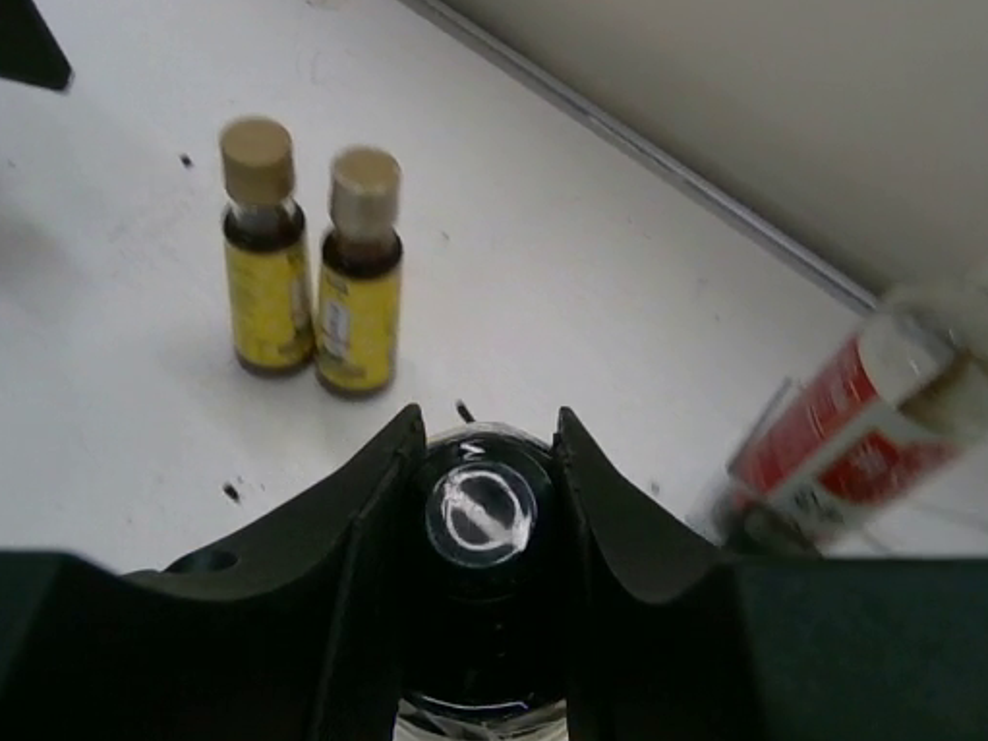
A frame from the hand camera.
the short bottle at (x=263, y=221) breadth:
34 millimeters
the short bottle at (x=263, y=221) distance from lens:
324 millimeters
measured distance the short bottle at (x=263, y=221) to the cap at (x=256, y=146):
35 millimeters
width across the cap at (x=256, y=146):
27 millimeters
